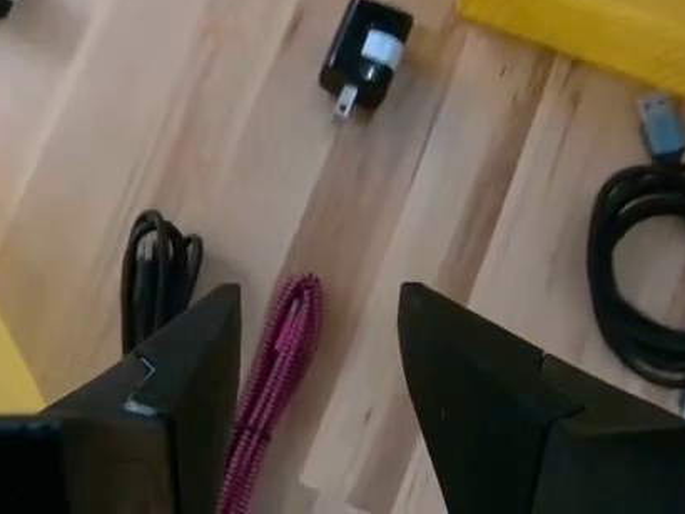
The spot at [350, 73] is 2.8 cm above the tabletop.
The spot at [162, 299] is 1.9 cm above the tabletop.
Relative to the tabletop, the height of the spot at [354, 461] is 0.0 cm.
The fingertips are 15.4 cm off the tabletop.
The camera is 26.5 cm above the tabletop.
